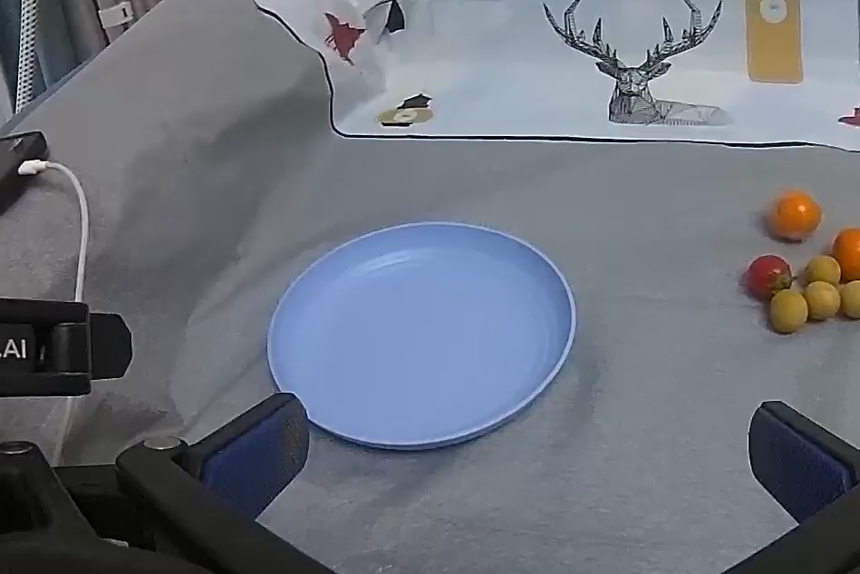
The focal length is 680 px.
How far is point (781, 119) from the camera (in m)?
0.626
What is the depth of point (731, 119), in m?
0.632
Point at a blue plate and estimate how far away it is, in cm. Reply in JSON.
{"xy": [418, 335], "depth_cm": 43.2}
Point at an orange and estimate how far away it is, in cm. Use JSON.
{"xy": [855, 248], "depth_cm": 43.9}
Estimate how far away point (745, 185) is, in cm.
54.9
